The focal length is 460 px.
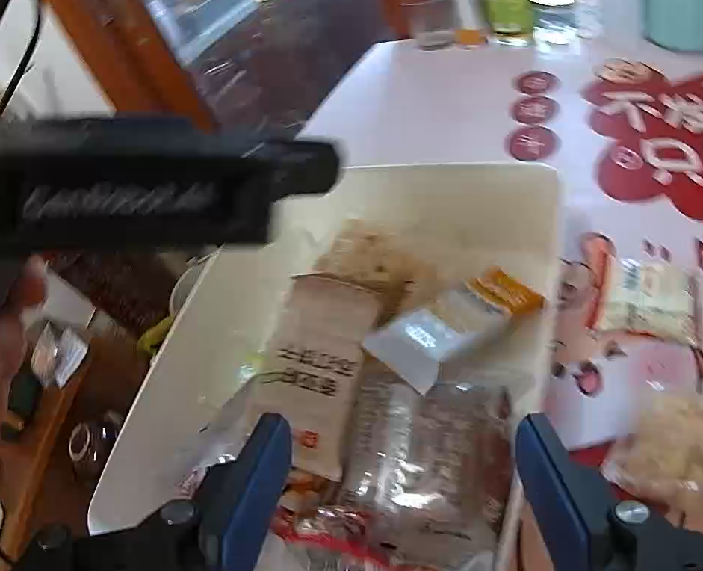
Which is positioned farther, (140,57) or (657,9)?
(140,57)

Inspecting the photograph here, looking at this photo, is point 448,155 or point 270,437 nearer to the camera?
point 270,437

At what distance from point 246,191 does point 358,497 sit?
0.633ft

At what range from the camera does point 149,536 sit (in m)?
0.07

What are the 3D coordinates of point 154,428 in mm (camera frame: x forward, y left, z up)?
(283, 137, -96)

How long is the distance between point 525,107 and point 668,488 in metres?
0.42

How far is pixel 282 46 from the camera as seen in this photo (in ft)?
2.80

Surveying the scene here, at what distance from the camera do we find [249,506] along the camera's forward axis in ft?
0.28

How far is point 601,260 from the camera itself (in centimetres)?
30.9

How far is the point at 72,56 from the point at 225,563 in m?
1.31

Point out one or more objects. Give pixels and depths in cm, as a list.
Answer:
- green-white packet (652, 300): 25.7 cm
- orange-and-white packet (462, 319): 27.4 cm
- white bin (462, 184): 31.1 cm
- teal canister (682, 5): 39.4 cm

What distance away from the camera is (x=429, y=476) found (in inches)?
8.64

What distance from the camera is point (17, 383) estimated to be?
1056 mm

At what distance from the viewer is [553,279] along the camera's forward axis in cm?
21.9

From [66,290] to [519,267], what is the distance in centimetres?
148.0

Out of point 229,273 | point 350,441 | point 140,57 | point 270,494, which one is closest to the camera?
point 270,494

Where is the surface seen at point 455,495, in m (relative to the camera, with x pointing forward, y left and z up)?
(0.212, -0.051, -0.108)

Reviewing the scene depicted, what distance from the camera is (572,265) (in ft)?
1.04
